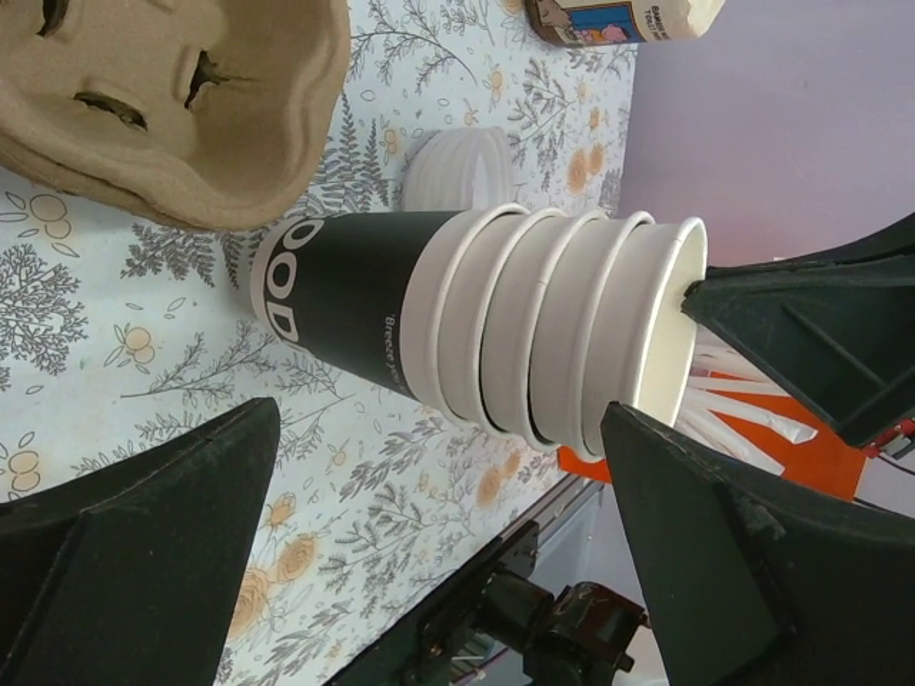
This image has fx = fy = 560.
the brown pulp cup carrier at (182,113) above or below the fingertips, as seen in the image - above
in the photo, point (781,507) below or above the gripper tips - below
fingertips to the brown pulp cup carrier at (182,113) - 5.6 in
